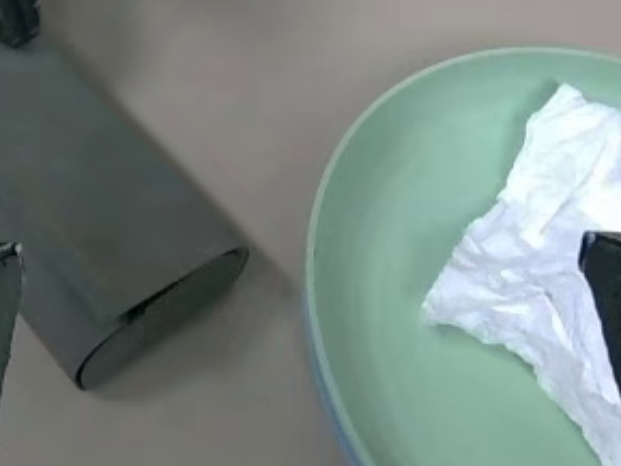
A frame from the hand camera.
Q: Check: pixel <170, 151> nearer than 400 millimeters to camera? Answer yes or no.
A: yes
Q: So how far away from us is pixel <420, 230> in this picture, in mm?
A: 268 millimeters
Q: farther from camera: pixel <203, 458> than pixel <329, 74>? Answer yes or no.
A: no
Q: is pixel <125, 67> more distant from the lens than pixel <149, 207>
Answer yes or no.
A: yes
